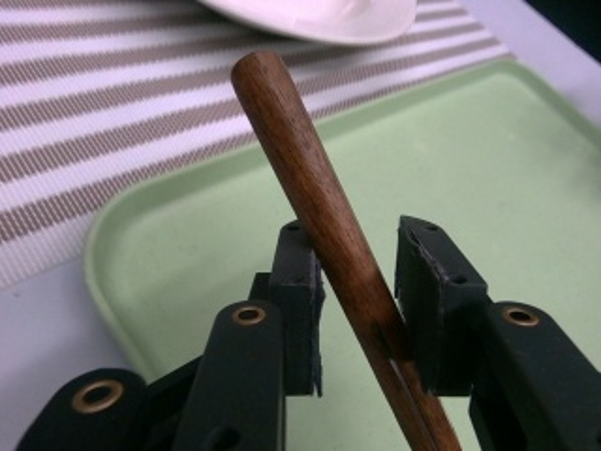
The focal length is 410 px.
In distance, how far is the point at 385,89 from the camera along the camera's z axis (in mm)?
268

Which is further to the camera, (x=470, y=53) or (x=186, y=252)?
(x=470, y=53)

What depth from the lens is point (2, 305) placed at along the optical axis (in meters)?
0.129

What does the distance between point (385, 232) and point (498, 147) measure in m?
0.137

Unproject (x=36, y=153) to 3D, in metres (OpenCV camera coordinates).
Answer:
(-0.100, -0.027, 0.159)

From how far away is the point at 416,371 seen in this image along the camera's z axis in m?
0.088

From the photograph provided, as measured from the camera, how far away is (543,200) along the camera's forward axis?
261 mm

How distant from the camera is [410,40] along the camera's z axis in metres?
0.323

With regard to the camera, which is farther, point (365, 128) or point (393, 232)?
point (365, 128)

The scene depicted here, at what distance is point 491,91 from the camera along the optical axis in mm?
317

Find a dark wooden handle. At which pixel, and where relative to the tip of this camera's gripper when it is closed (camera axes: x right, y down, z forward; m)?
(301, 158), offset (-0.016, -0.021, -0.029)

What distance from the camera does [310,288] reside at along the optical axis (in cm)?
7.6

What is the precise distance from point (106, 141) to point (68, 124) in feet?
0.052

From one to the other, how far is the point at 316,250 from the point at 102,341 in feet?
0.281

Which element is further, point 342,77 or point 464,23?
point 464,23

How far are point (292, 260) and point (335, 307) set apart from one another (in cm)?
8.6

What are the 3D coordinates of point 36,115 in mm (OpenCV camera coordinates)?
(-105, -44, 168)

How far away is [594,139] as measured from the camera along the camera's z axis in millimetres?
328
